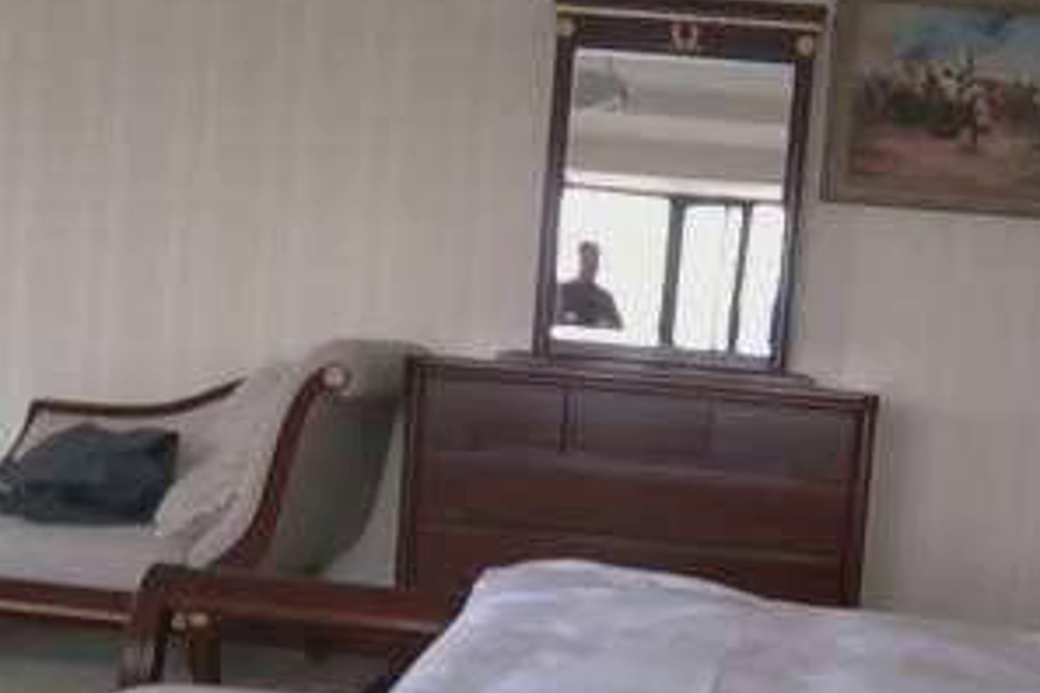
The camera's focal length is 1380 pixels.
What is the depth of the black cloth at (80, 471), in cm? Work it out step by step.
Physical size ≈ 24.6 cm
Opposite edges: (80, 425), (80, 523)
Size in the image = 523 - 425 = 98 px
Distance = focal length × physical size / size in the image = 1380 × 24.6 / 98 = 346.4 cm
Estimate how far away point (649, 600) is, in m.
1.700
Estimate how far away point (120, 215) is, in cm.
383.2
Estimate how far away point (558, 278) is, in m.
3.750
